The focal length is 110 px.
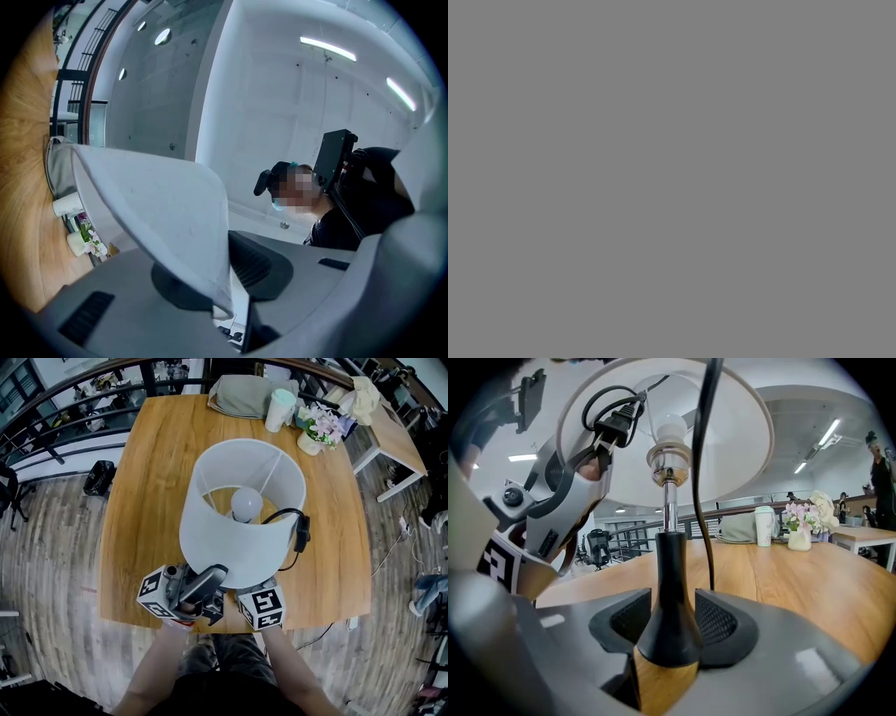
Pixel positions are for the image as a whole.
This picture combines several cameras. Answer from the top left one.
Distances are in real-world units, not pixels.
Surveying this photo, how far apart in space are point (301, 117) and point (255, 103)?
3.146 ft

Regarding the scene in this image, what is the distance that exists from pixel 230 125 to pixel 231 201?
1770mm

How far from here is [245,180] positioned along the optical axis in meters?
2.375

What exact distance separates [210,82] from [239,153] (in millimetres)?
1457

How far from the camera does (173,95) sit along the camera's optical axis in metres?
2.012

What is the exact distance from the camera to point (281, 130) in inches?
71.32

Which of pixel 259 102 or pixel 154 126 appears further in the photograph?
pixel 154 126

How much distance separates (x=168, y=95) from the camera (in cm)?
205.6

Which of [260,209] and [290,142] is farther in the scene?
[260,209]

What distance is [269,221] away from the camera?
2382 millimetres

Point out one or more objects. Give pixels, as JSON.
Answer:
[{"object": "shade wall", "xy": [161, 217]}]

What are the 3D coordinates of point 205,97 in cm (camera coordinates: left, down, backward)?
(21.9, -97.9, -106.7)

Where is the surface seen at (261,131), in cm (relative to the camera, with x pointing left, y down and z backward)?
(-74.8, -96.6, -197.4)

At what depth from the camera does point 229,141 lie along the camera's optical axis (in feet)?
7.163

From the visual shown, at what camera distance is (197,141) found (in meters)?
1.246

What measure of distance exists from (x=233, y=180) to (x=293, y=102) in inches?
82.86

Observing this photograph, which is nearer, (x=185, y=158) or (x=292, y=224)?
(x=185, y=158)

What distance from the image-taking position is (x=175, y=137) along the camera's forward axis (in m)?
2.290
